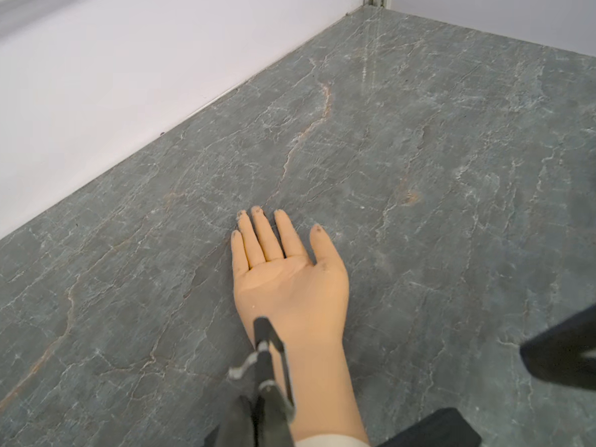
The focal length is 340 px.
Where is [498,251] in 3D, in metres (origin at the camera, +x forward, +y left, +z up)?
(0.309, -0.161, -0.022)

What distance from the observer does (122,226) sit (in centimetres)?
35.2

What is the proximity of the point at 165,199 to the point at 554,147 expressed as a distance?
0.403 metres

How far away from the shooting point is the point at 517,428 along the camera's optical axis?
234mm

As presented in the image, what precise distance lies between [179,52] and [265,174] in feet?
0.709

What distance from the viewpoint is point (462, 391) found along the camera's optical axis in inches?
9.69

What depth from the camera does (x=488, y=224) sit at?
326 millimetres

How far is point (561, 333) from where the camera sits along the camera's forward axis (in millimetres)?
118

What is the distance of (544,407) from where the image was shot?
240 mm

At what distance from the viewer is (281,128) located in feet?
1.418

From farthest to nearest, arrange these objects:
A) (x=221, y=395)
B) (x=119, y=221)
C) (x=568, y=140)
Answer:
(x=568, y=140), (x=119, y=221), (x=221, y=395)

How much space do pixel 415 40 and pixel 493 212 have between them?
0.308 metres

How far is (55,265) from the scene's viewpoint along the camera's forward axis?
0.326 metres

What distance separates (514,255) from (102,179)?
1.456 ft

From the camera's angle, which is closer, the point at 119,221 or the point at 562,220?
the point at 562,220

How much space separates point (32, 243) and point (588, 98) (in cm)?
63.3

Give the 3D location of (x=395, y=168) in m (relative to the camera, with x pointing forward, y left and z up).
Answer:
(0.375, -0.098, 0.054)

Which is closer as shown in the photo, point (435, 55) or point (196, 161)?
point (196, 161)

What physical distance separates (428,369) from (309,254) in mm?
122

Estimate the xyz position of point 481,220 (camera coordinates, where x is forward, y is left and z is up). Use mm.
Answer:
(329, -157, 3)

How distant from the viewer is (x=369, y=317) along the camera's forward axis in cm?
27.9

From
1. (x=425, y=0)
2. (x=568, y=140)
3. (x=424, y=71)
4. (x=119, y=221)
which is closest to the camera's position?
(x=119, y=221)
